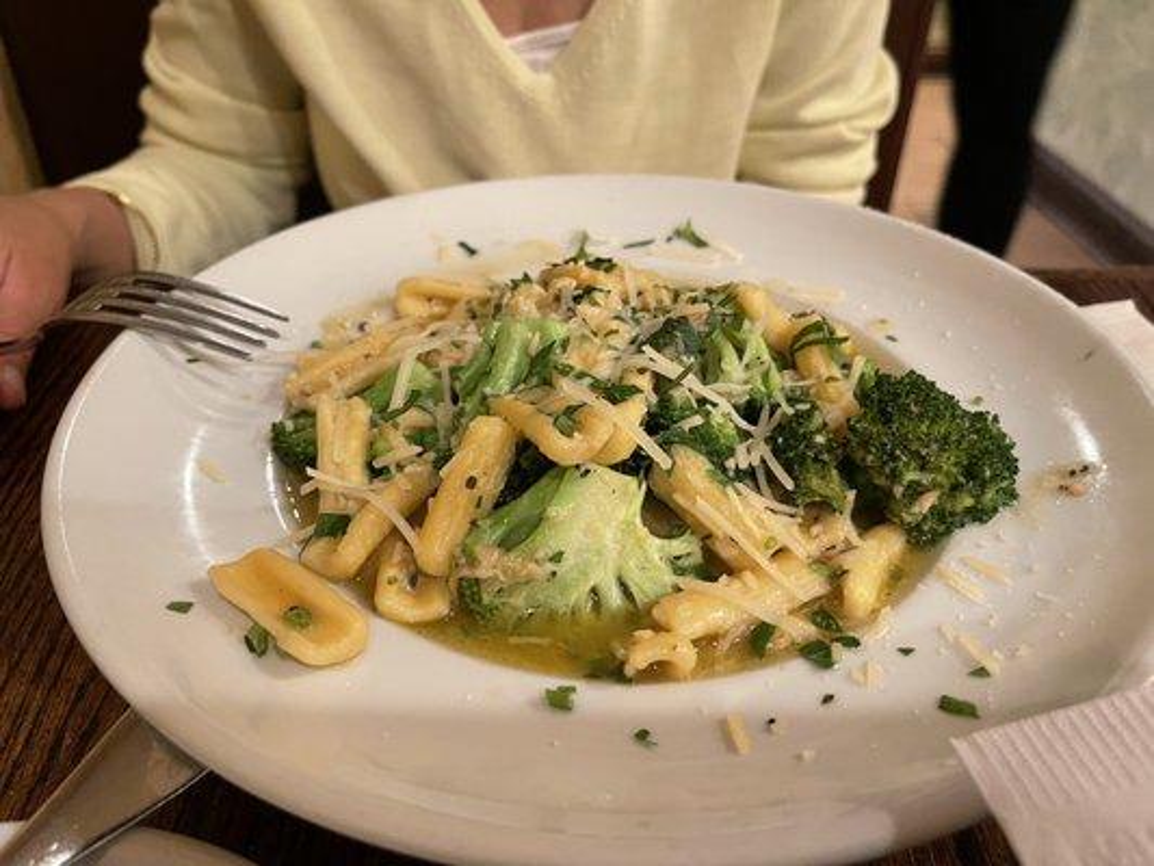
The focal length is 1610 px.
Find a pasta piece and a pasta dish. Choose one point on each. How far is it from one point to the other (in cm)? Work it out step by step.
Pasta piece: pixel (728, 613), depth ≈ 36.1 cm
Pasta dish: pixel (607, 477), depth ≈ 37.6 cm
Offset across the image ≈ 4.0 cm
Depth offset = 37.6 - 36.1 = 1.5 cm
Straight-line distance = √(offset across the image² + depth offset²) = √(4.0² + 1.5²) = 4.3 cm
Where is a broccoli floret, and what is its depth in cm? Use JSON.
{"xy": [572, 555], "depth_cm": 36.8}
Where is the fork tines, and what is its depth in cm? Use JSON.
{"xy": [180, 312], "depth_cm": 43.2}
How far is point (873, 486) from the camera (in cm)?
39.3
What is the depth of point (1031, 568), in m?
0.368
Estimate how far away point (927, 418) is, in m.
0.392
